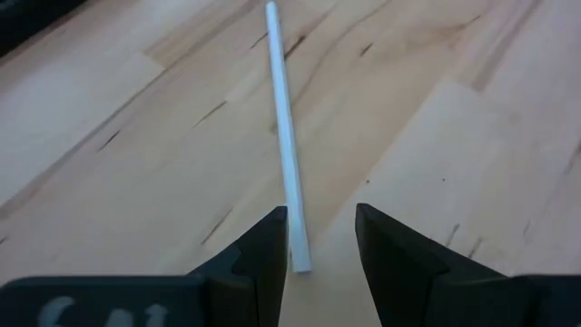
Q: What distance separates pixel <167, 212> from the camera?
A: 14 cm
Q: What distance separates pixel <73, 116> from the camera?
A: 17 cm
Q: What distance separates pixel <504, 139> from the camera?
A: 14 cm
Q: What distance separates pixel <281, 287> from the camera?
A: 9 cm
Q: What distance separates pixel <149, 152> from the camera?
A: 16 cm
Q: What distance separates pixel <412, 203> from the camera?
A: 13 cm
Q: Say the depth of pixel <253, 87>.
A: 17 cm
